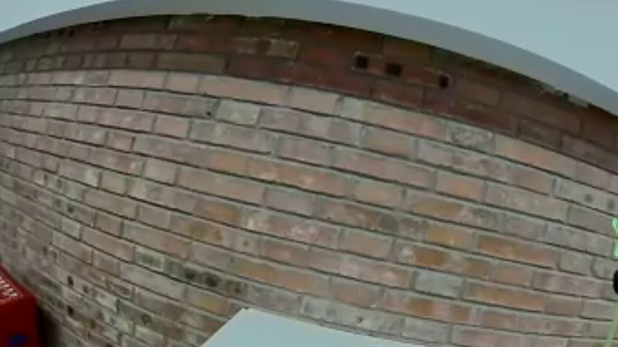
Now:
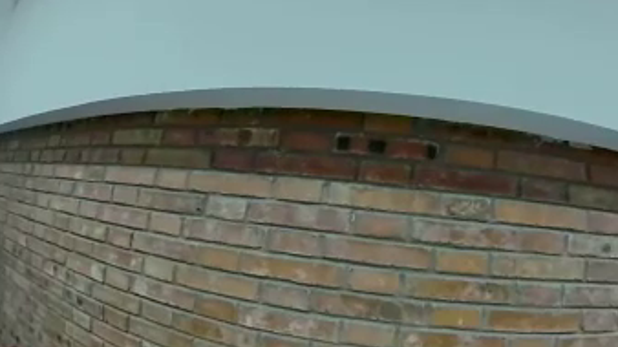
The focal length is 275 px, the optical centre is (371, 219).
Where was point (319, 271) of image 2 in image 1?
[325, 179]
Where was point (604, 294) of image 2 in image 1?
[582, 239]
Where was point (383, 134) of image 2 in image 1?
[400, 59]
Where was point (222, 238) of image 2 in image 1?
[230, 142]
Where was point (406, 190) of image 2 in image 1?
[417, 114]
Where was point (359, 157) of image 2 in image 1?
[375, 77]
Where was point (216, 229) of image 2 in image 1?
[225, 133]
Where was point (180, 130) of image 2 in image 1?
[195, 36]
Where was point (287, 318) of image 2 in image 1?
[290, 223]
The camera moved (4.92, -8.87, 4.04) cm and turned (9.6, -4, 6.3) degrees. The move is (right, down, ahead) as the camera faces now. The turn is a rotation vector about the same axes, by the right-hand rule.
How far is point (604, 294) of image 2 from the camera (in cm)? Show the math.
In image 1: (582, 239)
Lens distortion: too large to triangulate
Depth ≈ 52.7 cm
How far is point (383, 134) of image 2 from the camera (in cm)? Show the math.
In image 1: (400, 59)
Lens distortion: too large to triangulate
Depth ≈ 59.3 cm
